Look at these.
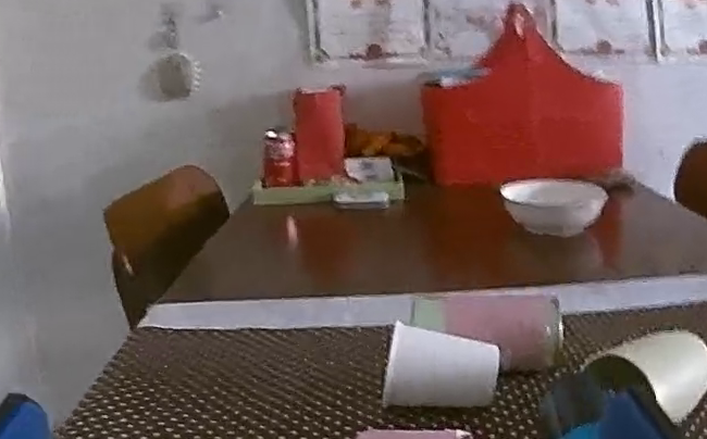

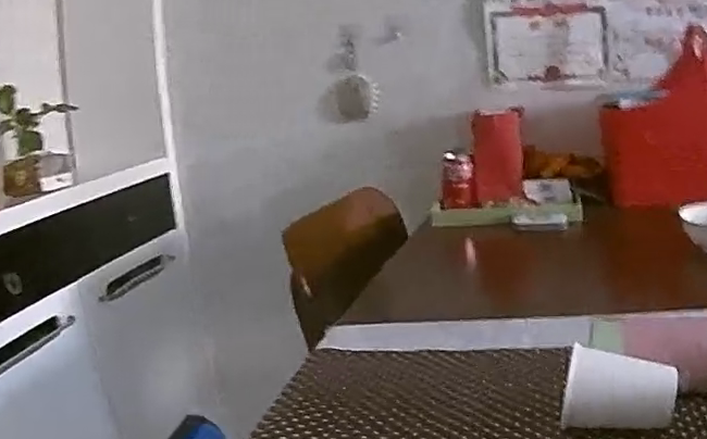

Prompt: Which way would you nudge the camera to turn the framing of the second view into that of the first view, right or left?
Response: Right

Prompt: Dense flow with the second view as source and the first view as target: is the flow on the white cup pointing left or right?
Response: Left

